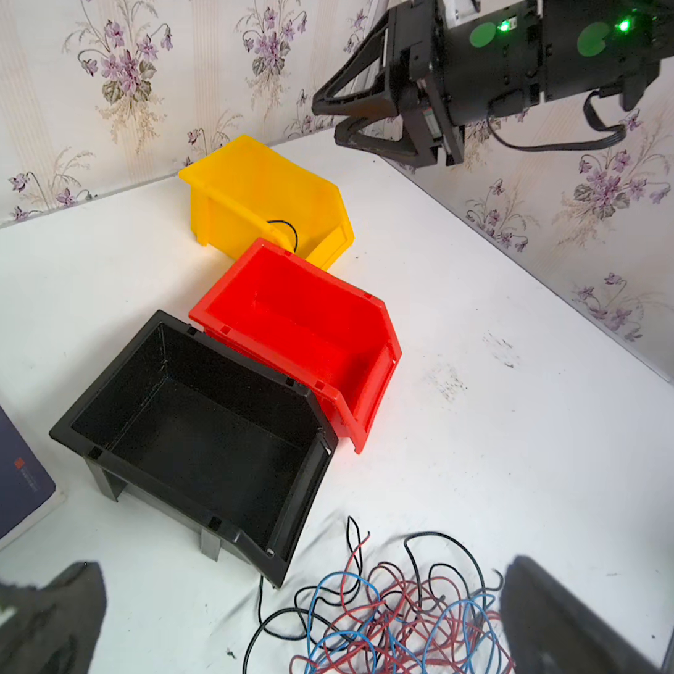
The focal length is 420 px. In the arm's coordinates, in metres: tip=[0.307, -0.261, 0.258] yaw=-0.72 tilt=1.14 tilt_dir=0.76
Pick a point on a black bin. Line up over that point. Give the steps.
Black bin: at (227, 357)
Spot straight below the gripper: (230, 653)
Error right in the picture ≈ -0.027 m
Error up in the picture ≈ 0.176 m
Picture right, in the arm's axes = (cos(yaw), sin(yaw)) = (cos(-0.72), sin(-0.72)) = (0.752, -0.659)
Picture up, in the arm's axes = (-sin(yaw), cos(yaw)) = (0.659, 0.752)
Move = error right × picture right + error up × picture up = -0.027 × (0.752, -0.659) + 0.176 × (0.659, 0.752) = (0.096, 0.150) m
Target = tip + move = (0.307, -0.261) + (0.096, 0.150) = (0.403, -0.111) m
Distance to move = √(0.096² + 0.150²) = 0.178 m
Already lined up (within 0.02 m)? 0.178 ≥ 0.02, so no
